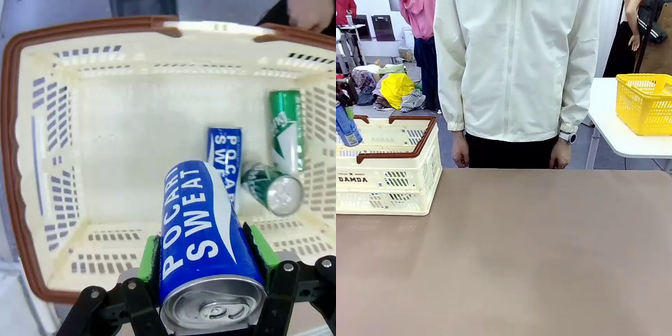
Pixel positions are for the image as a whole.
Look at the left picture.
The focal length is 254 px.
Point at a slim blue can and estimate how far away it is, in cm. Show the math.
Location: (199, 234)
Opposite edges: (160, 251), (246, 241)
Apparent size = √((246 - 160)² + (251 - 241)²) = 87 px
Actual size ≈ 4.3 cm
Distance from the camera = focal length · actual size / apparent size = 254 · 4.3 / 87 = 12.6 cm
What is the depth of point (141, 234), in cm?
36.0
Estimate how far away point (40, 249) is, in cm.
21.6
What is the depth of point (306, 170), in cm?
38.9
